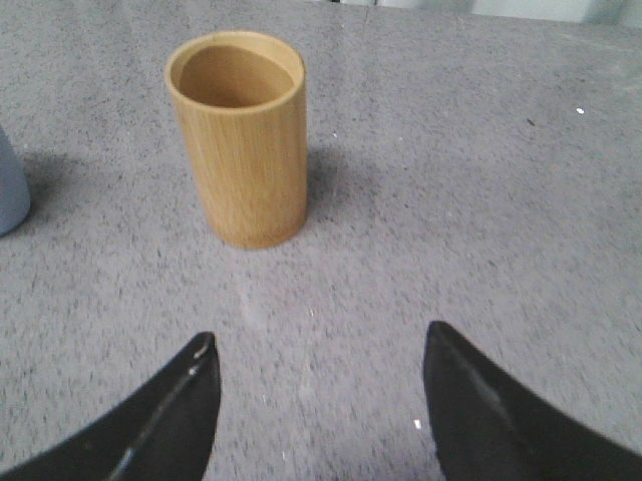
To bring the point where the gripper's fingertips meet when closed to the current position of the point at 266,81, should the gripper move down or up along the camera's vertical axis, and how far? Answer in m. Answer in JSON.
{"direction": "up", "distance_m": 0.126}

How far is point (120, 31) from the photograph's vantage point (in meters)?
0.54

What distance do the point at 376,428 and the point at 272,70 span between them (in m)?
0.22

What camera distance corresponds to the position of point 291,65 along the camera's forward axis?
0.29 meters

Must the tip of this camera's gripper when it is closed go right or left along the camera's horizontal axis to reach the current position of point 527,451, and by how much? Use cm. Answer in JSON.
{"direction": "right", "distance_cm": 2.4}

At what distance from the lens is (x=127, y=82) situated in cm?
48.5

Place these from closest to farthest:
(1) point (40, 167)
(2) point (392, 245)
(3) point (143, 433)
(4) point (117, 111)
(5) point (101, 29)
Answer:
(3) point (143, 433), (2) point (392, 245), (1) point (40, 167), (4) point (117, 111), (5) point (101, 29)

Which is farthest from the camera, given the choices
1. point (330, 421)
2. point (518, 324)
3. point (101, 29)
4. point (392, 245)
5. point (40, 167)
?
point (101, 29)

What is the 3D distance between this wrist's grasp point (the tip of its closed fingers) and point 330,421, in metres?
0.19

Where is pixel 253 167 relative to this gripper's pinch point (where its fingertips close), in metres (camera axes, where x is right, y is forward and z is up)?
(-0.041, 0.173, 0.068)

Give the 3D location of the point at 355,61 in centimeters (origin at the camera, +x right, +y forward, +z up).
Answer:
(3.9, 51.4, 17.4)

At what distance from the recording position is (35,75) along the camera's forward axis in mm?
490

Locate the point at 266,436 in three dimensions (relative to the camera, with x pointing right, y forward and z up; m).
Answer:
(-0.029, 0.281, -0.117)

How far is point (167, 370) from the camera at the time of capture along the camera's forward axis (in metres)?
0.09

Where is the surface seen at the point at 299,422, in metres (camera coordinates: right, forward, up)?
(-0.011, 0.286, -0.112)

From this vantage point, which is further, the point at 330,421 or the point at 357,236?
the point at 357,236

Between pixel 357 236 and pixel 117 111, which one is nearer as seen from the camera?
pixel 357 236

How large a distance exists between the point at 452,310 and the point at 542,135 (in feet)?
0.69

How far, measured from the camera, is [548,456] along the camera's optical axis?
64 mm

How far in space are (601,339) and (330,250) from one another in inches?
7.36

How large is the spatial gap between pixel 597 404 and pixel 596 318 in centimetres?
6.1

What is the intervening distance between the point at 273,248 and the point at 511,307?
0.558 feet

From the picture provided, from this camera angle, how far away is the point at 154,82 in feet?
1.59

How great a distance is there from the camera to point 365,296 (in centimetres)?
33.9

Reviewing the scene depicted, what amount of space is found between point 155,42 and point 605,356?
498 millimetres

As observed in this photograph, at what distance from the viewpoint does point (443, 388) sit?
9.9cm

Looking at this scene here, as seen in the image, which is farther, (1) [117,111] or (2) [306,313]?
(1) [117,111]
